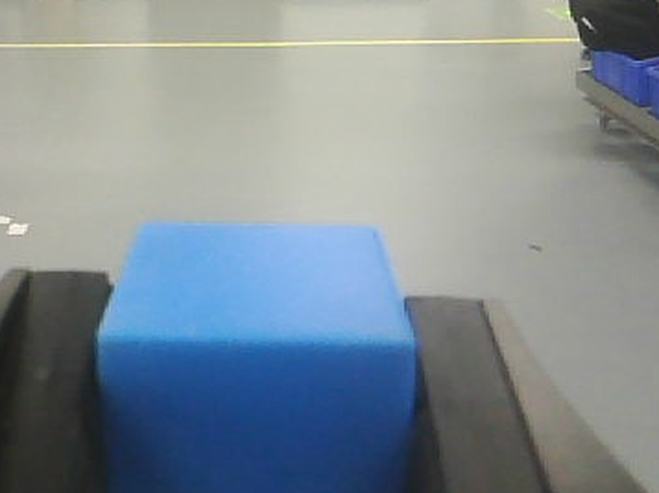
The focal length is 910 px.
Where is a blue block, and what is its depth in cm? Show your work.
Position in the image: (257, 342)
Opposite edges: (106, 410), (411, 416)
Size in pixels = sqrt((411 - 106)^2 + (416 - 410)^2) = 305 px
True size: about 3.2 cm
Distance from the camera = focal length * true size / size in pixels = 910 * 3.2 / 305 = 9.5 cm
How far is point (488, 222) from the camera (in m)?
2.462
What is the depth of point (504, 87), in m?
3.568
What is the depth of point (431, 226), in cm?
243.8
